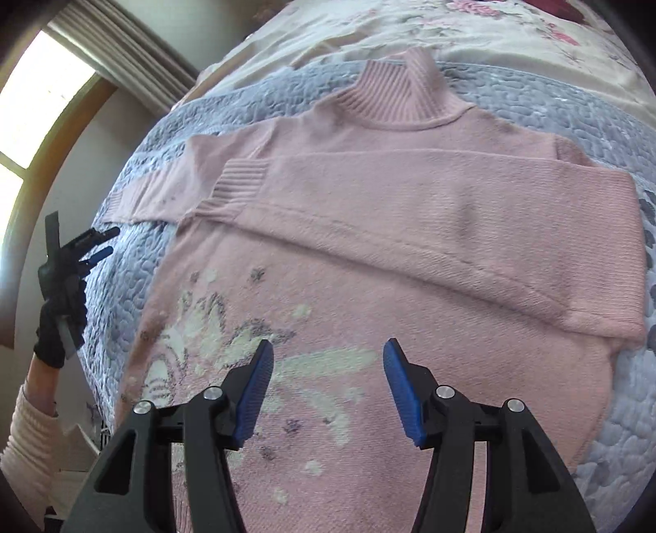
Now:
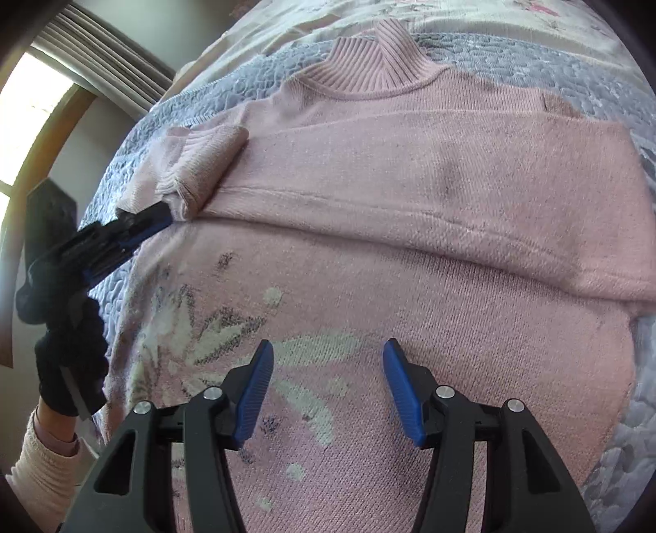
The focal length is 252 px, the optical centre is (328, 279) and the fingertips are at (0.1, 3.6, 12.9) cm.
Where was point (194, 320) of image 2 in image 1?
[224, 328]
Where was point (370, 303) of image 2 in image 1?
[389, 324]
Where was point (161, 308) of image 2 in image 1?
[188, 312]
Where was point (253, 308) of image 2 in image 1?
[283, 321]
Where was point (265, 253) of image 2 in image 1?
[296, 273]
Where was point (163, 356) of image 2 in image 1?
[190, 357]
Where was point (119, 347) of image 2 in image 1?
[139, 345]
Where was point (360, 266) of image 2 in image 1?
[382, 292]
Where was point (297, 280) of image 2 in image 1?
[325, 300]
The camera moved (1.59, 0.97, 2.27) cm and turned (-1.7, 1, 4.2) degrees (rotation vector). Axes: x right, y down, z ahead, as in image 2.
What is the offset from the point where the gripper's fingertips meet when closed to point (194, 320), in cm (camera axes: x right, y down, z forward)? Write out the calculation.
Same point in image 1: (224, 328)
Lens distortion: too large to triangulate
Depth by eye ≈ 17.5 cm
Right of the camera ≈ -10.5 cm
Down from the camera ≈ 3.2 cm
From the fingertips = (right, down, depth) - fingertips = (-10.5, 3.2, 17.5) - (0.1, 3.6, 12.9) = (-10.6, -0.4, 4.6) cm
Between the fingers? no
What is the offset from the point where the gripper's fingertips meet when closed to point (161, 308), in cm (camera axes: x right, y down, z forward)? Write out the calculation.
Same point in image 1: (188, 312)
Lens distortion: too large to triangulate
Depth by eye ≈ 19.8 cm
Right of the camera ≈ -15.7 cm
Down from the camera ≈ 2.7 cm
From the fingertips = (right, down, depth) - fingertips = (-15.7, 2.7, 19.8) - (0.1, 3.6, 12.9) = (-15.8, -0.9, 6.9) cm
Between the fingers? no
